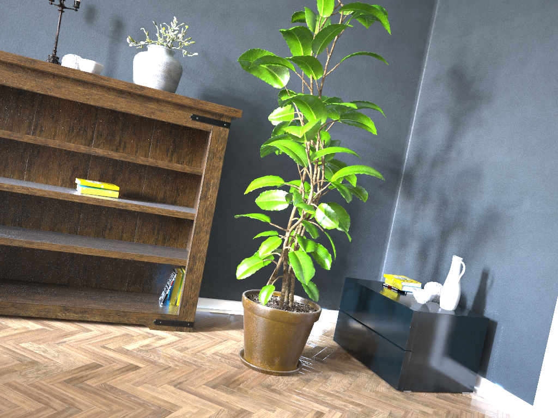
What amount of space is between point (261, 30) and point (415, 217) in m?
1.51

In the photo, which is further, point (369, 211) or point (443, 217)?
point (369, 211)

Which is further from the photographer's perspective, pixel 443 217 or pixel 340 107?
pixel 443 217

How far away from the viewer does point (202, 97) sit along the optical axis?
9.20 ft

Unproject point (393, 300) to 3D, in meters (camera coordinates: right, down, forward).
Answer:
(0.56, 0.41, 2.35)

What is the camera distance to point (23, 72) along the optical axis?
6.89ft

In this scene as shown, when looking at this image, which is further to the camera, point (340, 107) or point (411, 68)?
point (411, 68)

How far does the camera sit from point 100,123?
2588 millimetres

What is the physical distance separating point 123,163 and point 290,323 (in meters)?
1.30

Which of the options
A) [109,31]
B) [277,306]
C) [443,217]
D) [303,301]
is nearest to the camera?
[277,306]

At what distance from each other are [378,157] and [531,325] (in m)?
1.45

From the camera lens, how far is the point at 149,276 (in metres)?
2.78

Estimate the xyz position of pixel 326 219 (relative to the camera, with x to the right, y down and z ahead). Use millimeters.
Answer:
(206, 13, 2111)

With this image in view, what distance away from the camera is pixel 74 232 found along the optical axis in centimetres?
261

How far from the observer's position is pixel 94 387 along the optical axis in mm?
1723

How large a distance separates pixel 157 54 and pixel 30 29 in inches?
27.6

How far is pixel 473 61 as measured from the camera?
2864mm

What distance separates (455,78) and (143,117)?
1.89m

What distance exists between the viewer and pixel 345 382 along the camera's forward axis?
2.23 meters

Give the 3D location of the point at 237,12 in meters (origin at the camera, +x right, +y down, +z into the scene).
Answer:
(-0.24, -1.19, 2.81)

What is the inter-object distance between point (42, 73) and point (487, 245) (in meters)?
2.32

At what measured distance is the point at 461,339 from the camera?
7.61 ft

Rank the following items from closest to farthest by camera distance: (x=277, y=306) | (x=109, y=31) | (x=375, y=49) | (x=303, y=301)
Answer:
(x=277, y=306) < (x=303, y=301) < (x=109, y=31) < (x=375, y=49)
